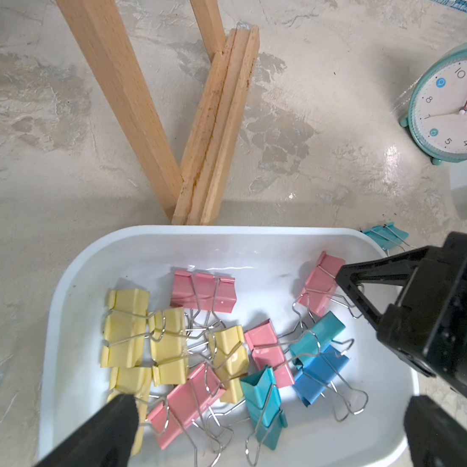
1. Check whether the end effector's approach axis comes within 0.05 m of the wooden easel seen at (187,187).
no
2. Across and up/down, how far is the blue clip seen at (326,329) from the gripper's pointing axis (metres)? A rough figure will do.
right: 0.05 m and down: 0.09 m
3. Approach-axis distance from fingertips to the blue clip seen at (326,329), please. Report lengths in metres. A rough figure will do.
~0.14 m
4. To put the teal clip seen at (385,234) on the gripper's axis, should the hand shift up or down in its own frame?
down
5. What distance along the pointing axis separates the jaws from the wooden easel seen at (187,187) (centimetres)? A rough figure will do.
~14 cm
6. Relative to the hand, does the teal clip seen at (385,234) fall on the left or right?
right
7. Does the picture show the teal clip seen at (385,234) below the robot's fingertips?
no
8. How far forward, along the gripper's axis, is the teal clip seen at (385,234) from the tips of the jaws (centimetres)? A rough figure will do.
~24 cm
